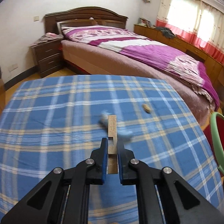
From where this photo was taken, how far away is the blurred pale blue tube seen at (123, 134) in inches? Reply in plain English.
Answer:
Approximately 7.2in.
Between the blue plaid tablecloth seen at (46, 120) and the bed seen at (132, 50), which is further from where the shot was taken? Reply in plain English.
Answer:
The bed is the farther one.
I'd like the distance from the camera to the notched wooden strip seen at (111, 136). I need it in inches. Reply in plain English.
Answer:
Depth: 4.9in.
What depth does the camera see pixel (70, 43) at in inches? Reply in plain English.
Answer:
Somewhere near 43.3in.
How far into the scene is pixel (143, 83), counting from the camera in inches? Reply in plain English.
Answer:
Its depth is about 13.0in.
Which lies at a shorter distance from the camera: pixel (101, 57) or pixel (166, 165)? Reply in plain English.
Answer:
Pixel (166, 165) sits closer.
